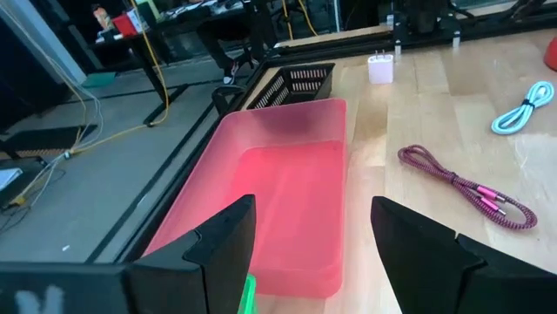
farther object (point (14, 97) | point (439, 246)) = Point (14, 97)
point (439, 246) / point (248, 109) distance = 42.9 centimetres
point (248, 109) depth value = 47.1 centimetres
point (100, 216) distance from viewpoint = 178.5 centimetres
depth at point (107, 165) = 224.8 centimetres
depth to point (408, 244) = 7.8 centimetres
dist point (14, 97) to point (100, 216) = 290.1 centimetres
